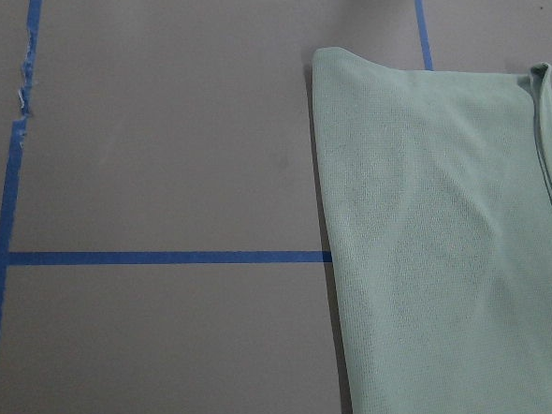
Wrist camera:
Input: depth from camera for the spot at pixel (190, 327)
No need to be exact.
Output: 34 centimetres
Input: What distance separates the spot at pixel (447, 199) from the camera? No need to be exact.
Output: 43 centimetres
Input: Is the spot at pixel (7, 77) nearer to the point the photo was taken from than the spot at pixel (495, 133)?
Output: Yes
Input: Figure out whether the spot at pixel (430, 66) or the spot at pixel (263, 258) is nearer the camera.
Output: The spot at pixel (263, 258)
